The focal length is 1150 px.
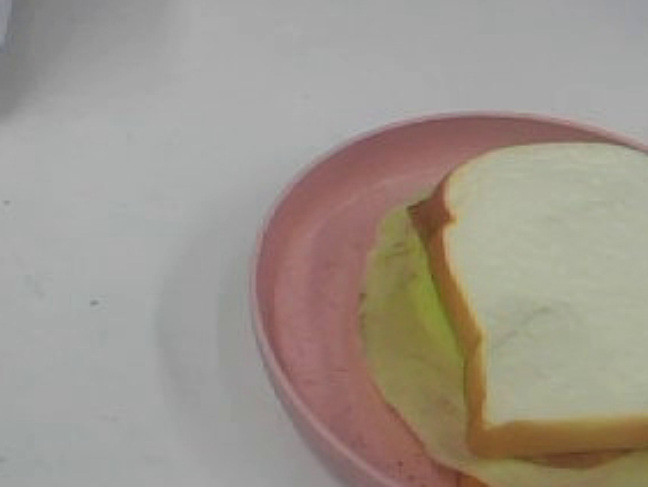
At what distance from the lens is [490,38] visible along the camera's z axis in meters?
0.601

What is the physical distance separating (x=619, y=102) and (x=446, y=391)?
22.2 cm

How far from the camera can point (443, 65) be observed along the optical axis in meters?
0.581

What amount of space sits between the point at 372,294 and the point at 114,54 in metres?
0.201

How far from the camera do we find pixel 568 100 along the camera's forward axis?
0.572m

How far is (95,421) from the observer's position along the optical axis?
416 millimetres

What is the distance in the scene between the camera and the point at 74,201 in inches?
19.39

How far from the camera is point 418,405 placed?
0.413 metres

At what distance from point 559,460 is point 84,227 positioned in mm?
216

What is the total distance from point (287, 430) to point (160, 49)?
231 mm

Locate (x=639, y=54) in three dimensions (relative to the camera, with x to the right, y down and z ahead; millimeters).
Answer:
(153, -92, 602)

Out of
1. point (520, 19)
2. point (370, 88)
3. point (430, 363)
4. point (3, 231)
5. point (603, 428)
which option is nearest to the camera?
point (603, 428)

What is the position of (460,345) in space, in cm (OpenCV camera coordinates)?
(4.8, 3.6, 41.5)

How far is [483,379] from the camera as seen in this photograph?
0.389m

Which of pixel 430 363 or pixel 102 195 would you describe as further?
pixel 102 195

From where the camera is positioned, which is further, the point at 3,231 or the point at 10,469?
the point at 3,231

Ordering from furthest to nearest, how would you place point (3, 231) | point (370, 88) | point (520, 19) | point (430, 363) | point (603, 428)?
1. point (520, 19)
2. point (370, 88)
3. point (3, 231)
4. point (430, 363)
5. point (603, 428)

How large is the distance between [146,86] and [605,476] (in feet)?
0.920

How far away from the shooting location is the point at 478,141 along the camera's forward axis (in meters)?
0.509

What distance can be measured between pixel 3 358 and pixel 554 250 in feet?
0.685

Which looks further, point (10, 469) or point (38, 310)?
point (38, 310)

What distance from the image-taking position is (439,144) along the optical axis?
50.7 cm

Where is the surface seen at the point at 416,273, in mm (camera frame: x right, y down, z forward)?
(35, 12, 444)
